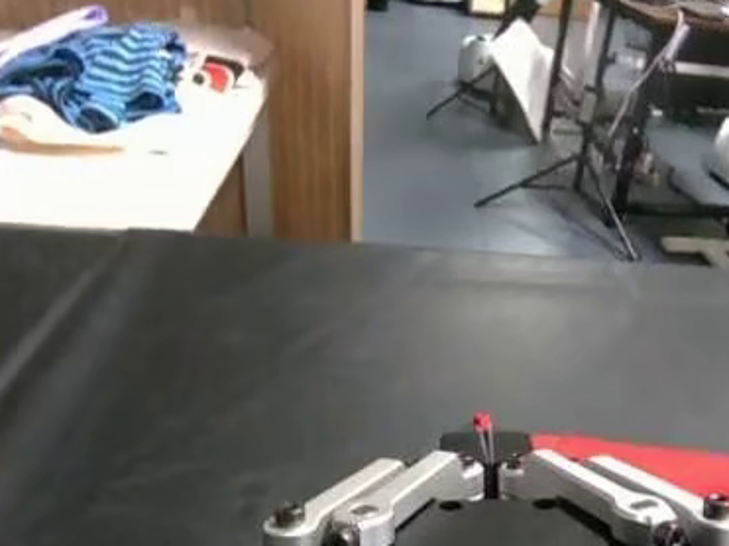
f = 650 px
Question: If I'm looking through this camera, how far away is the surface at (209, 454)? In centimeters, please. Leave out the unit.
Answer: 34.5

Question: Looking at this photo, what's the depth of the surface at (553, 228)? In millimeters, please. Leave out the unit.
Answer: 2305

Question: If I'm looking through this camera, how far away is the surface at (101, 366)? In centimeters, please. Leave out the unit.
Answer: 40.2

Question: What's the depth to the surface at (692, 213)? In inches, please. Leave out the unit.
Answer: 93.9

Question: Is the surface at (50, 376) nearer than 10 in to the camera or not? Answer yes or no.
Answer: no

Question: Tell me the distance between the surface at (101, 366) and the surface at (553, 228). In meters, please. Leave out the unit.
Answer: 2.095

